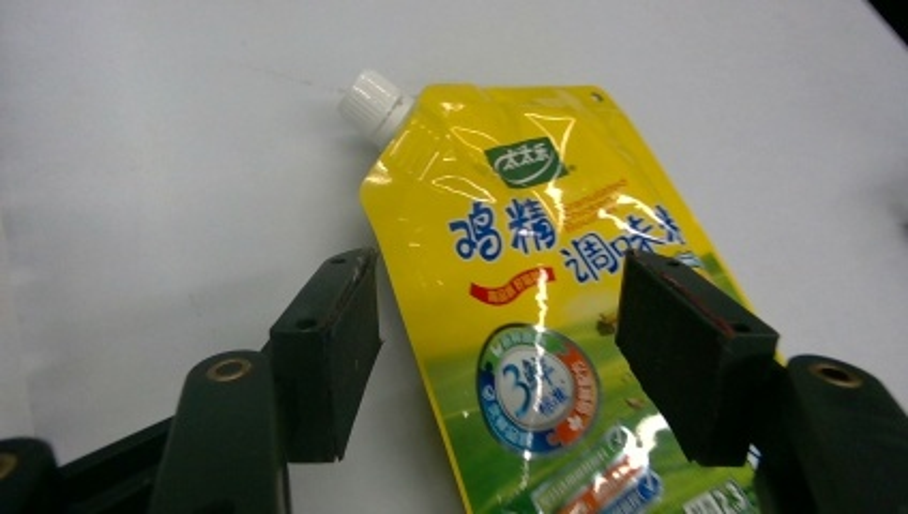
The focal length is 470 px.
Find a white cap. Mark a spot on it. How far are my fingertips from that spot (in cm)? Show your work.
Where the fingertips would meet: pixel (493, 288), depth ≈ 11.4 cm
White cap: pixel (373, 106), depth ≈ 17.3 cm
Ahead = object depth − fingertip depth = 17.3 − 11.4 = 5.9 cm
Right of the fingertips ≈ -4.0 cm
Down from the fingertips ≈ -6.4 cm
Total distance = √(ahead² + right² + down²) = √(5.9² + (-4.0)² + (-6.4)²) = 9.6 cm
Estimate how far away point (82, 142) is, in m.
0.15
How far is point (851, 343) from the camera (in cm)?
22.1
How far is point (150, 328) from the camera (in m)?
0.13
